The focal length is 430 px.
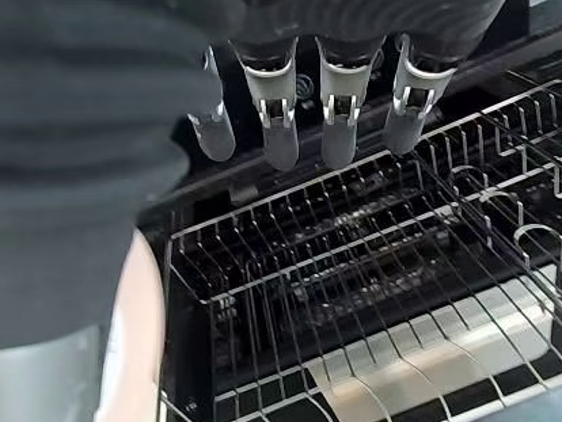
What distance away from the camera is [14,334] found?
56 millimetres

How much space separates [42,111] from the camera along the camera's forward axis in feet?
0.16

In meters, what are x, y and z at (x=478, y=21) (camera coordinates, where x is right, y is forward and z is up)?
(0.039, 0.085, 0.038)

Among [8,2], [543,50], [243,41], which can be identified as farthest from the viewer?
[543,50]

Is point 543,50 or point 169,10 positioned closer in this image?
point 169,10

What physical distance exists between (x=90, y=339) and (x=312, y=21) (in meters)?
0.07

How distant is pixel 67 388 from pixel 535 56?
1.262 feet

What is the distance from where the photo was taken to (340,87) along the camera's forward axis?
147 mm

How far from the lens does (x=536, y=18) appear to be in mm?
311

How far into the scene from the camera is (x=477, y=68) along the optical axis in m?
0.33

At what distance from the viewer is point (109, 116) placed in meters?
0.05

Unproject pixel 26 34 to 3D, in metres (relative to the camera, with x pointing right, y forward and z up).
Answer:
(-0.025, 0.044, 0.017)

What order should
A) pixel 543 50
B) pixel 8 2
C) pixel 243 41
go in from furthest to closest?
1. pixel 543 50
2. pixel 243 41
3. pixel 8 2

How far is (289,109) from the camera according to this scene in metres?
0.15

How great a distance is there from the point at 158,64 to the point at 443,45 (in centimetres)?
6.7

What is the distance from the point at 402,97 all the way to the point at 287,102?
3.9cm

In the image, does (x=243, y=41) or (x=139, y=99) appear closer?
(x=139, y=99)

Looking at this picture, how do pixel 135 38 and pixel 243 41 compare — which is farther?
pixel 243 41

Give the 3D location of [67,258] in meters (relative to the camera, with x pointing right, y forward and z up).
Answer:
(-0.027, 0.057, -0.006)

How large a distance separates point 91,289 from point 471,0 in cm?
7.9

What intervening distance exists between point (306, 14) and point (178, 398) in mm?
355

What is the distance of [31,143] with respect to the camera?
0.160ft

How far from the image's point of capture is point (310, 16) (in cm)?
7.9
